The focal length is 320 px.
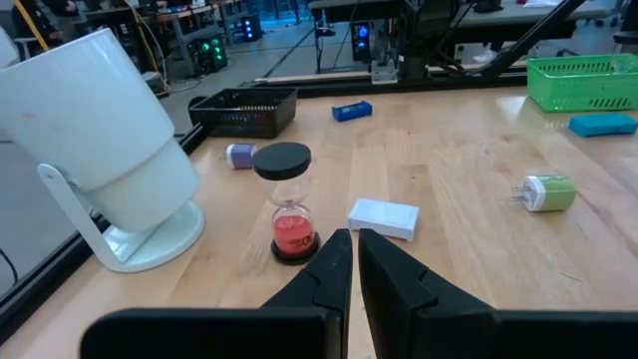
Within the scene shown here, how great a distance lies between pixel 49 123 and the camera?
21.5 centimetres

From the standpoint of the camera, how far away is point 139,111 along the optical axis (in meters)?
0.25

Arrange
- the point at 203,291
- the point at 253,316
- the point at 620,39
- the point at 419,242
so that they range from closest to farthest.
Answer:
1. the point at 253,316
2. the point at 203,291
3. the point at 419,242
4. the point at 620,39

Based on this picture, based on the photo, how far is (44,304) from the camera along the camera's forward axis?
27.5cm

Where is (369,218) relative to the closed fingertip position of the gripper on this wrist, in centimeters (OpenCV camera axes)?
(3.4, 1.4, 19.1)

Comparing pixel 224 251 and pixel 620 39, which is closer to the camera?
pixel 224 251

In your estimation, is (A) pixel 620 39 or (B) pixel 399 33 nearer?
(A) pixel 620 39

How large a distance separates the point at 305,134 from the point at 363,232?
0.43 m

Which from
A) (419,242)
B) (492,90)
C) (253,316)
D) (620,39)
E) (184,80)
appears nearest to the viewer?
(253,316)

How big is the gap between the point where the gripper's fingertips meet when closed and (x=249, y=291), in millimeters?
183

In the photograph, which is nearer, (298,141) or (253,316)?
(253,316)

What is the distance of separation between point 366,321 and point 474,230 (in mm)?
137

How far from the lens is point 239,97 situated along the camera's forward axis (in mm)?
606

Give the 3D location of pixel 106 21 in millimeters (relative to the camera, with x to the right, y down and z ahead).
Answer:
(-2238, -1679, 3322)

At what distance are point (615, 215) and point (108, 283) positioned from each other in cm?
46.3

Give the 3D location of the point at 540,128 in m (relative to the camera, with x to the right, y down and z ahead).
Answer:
(0.307, -0.077, 0.448)

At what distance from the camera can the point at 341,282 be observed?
68 millimetres

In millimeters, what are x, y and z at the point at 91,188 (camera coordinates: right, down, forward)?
(-178, 5, 247)

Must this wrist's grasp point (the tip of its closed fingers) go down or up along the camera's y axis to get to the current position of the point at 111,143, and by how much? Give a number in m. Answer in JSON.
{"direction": "up", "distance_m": 0.049}

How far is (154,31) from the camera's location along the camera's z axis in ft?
11.71

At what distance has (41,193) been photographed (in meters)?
2.00

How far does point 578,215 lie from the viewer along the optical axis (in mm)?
296

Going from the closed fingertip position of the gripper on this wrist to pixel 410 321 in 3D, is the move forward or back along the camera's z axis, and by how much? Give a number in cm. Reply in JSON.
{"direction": "back", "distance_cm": 4.9}

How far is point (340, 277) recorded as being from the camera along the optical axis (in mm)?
70

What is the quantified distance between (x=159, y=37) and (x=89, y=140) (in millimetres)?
4114

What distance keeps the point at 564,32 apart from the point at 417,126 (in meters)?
0.63

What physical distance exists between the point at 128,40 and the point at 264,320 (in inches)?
170.89
